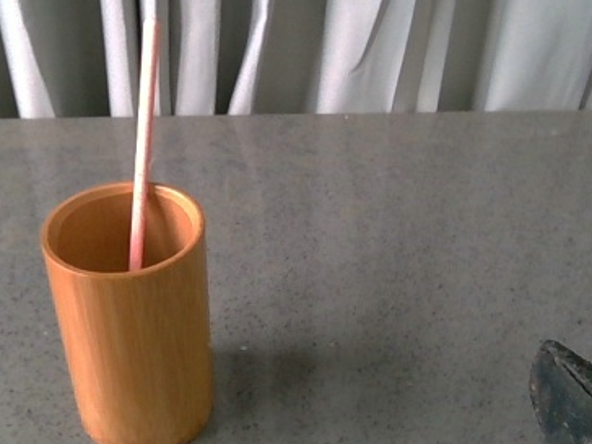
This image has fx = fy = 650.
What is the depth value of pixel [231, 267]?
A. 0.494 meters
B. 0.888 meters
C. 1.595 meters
A.

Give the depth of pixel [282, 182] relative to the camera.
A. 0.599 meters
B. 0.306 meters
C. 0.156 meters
A.

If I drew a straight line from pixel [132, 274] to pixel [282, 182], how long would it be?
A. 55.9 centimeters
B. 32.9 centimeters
B.

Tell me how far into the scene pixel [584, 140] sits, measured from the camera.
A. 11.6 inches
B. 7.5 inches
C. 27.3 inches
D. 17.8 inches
C.

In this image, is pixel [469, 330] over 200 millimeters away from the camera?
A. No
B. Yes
B.

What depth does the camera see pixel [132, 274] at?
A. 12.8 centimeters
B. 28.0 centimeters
B.

